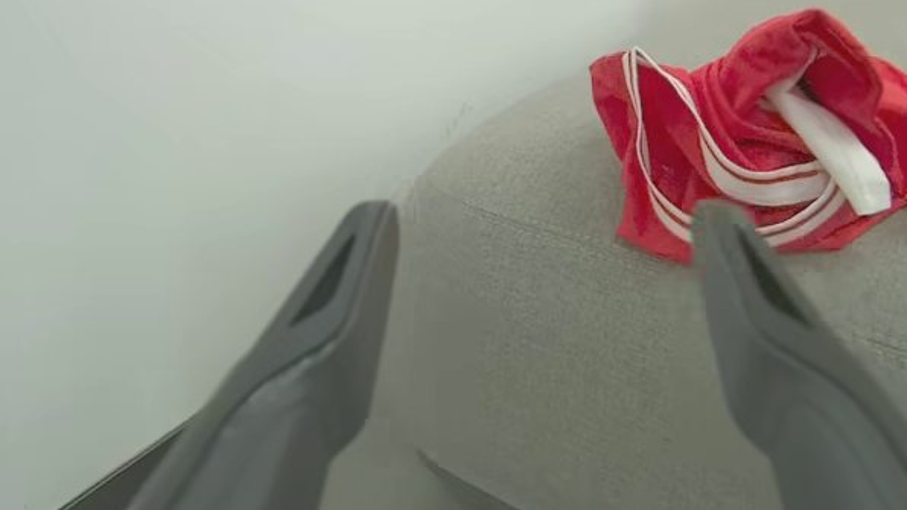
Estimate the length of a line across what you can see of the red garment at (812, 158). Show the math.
Actual span ≈ 13.1 cm
Endpoints: (781, 17), (833, 249)
Span in pixels = √((833 − 781)² + (249 − 17)²) = 238 px
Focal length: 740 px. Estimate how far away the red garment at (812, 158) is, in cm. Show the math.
Distance = focal length × actual span ÷ span in pixels = 740 × 13.1 ÷ 238 = 40.7 cm
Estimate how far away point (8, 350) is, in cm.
56.7
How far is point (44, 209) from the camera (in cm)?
56.7
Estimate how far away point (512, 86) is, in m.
1.06
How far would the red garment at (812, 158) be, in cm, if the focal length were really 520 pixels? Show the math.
Distance = focal length × actual span ÷ span in pixels = 520 × 13.1 ÷ 238 = 28.6 cm
